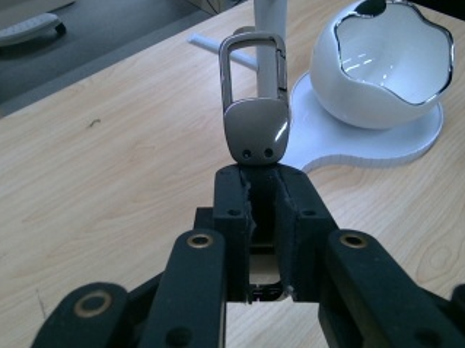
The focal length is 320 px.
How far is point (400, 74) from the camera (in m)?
0.354
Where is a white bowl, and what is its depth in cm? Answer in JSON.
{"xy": [381, 69], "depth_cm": 36.1}
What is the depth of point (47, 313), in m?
0.269
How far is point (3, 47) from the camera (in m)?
1.710
